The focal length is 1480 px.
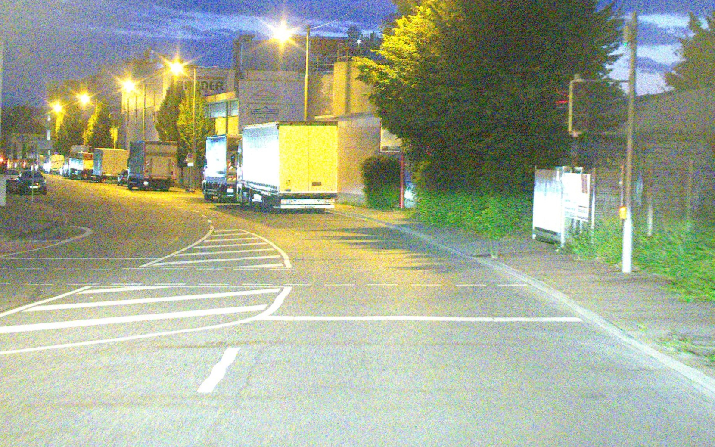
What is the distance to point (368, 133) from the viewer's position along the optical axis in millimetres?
73636

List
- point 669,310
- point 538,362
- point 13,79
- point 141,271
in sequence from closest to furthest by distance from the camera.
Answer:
point 538,362 → point 669,310 → point 141,271 → point 13,79

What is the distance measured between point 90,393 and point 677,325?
7.32 meters

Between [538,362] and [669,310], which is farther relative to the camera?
[669,310]

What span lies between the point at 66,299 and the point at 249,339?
6.11 metres

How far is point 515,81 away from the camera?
1505 inches

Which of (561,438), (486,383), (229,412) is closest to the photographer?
(561,438)

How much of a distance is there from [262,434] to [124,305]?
34.2 feet

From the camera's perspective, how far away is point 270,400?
10931 mm

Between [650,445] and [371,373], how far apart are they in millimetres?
3886

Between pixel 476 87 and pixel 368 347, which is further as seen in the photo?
pixel 476 87

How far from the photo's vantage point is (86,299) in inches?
815

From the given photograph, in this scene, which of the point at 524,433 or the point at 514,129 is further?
the point at 514,129

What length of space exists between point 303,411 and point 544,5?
2977 cm

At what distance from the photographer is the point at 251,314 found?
60.3ft

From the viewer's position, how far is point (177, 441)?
9104 mm

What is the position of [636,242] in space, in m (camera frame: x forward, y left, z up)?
(26.47, -5.02, -0.34)

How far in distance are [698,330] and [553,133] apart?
2380 cm

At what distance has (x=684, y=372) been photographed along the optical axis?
41.6ft

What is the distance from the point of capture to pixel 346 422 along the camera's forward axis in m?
9.99

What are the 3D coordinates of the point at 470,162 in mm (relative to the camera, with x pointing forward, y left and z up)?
(45678, -3507, 1861)

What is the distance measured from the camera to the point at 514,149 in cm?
3885

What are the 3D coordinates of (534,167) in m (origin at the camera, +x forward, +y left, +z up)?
(38.77, -4.66, 1.46)
